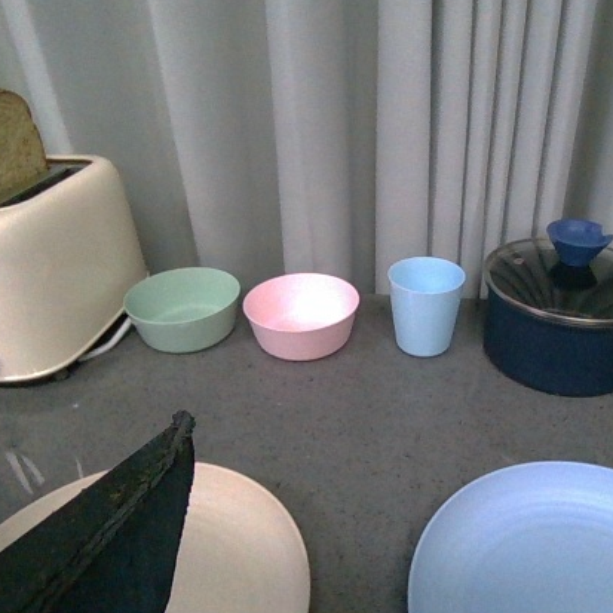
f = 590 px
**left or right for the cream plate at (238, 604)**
left

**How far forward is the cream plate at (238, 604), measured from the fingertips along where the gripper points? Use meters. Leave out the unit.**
0.138

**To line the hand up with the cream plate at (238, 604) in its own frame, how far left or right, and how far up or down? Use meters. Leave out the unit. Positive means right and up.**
[-0.096, -0.258]

